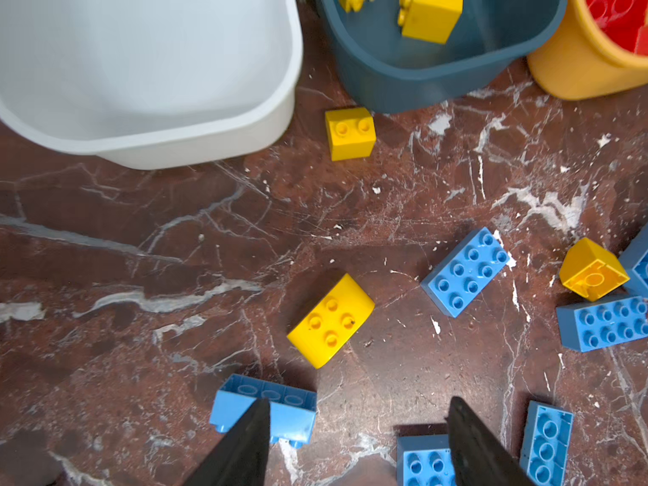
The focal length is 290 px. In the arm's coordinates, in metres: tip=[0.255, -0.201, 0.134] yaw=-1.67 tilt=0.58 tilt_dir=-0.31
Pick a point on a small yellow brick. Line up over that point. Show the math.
Small yellow brick: at (349, 124)
Where the gripper would land: (334, 348)
Offset right in the picture ≈ 0.009 m
Offset up in the picture ≈ 0.147 m
Picture right, in the arm's axes = (cos(yaw), sin(yaw)) = (cos(-1.67), sin(-1.67)) = (-0.099, -0.995)
Picture up, in the arm's axes = (-sin(yaw), cos(yaw)) = (0.995, -0.099)
Move = offset right · picture right + offset up · picture up = 0.009 · (-0.099, -0.995) + 0.147 · (0.995, -0.099) = (0.145, -0.024) m
Target = tip + move = (0.255, -0.201) + (0.145, -0.024) = (0.400, -0.225) m
Length of the move = √(0.145² + (-0.024)²) = 0.147 m
Lined up before the move (within 0.02 m)? 0.147 ≥ 0.02, so no
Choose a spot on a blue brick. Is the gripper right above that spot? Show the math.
Blue brick: at (476, 260)
Where the gripper would land: (334, 348)
Offset right in the picture ≈ 0.105 m
Offset up in the picture ≈ 0.058 m
Picture right, in the arm's axes = (cos(yaw), sin(yaw)) = (cos(-1.67), sin(-1.67)) = (-0.099, -0.995)
Picture up, in the arm's axes = (-sin(yaw), cos(yaw)) = (0.995, -0.099)
Move = offset right · picture right + offset up · picture up = 0.105 · (-0.099, -0.995) + 0.058 · (0.995, -0.099) = (0.047, -0.110) m
Target = tip + move = (0.255, -0.201) + (0.047, -0.110) = (0.302, -0.311) m
Length of the move = √(0.047² + (-0.110)²) = 0.120 m
Lined up (within 0.02 m)? 0.120 ≥ 0.02, so no
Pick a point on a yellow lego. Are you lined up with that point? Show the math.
Yellow lego: at (341, 313)
Where the gripper would land: (334, 348)
Offset right in the picture ≈ 0.005 m
Offset up in the picture ≈ 0.022 m
Picture right, in the arm's axes = (cos(yaw), sin(yaw)) = (cos(-1.67), sin(-1.67)) = (-0.099, -0.995)
Picture up, in the arm's axes = (-sin(yaw), cos(yaw)) = (0.995, -0.099)
Move = offset right · picture right + offset up · picture up = 0.005 · (-0.099, -0.995) + 0.022 · (0.995, -0.099) = (0.021, -0.007) m
Target = tip + move = (0.255, -0.201) + (0.021, -0.007) = (0.276, -0.208) m
Length of the move = √(0.021² + (-0.007)²) = 0.022 m
Lined up (within 0.02 m)? 0.022 ≥ 0.02, so no
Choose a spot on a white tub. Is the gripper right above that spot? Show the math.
White tub: at (146, 83)
Where the gripper would land: (334, 348)
Offset right in the picture ≈ -0.141 m
Offset up in the picture ≈ 0.180 m
Picture right, in the arm's axes = (cos(yaw), sin(yaw)) = (cos(-1.67), sin(-1.67)) = (-0.099, -0.995)
Picture up, in the arm's axes = (-sin(yaw), cos(yaw)) = (0.995, -0.099)
Move = offset right · picture right + offset up · picture up = -0.141 · (-0.099, -0.995) + 0.180 · (0.995, -0.099) = (0.193, 0.122) m
Target = tip + move = (0.255, -0.201) + (0.193, 0.122) = (0.448, -0.079) m
Length of the move = √(0.193² + 0.122²) = 0.228 m
Lined up (within 0.02 m)? 0.228 ≥ 0.02, so no
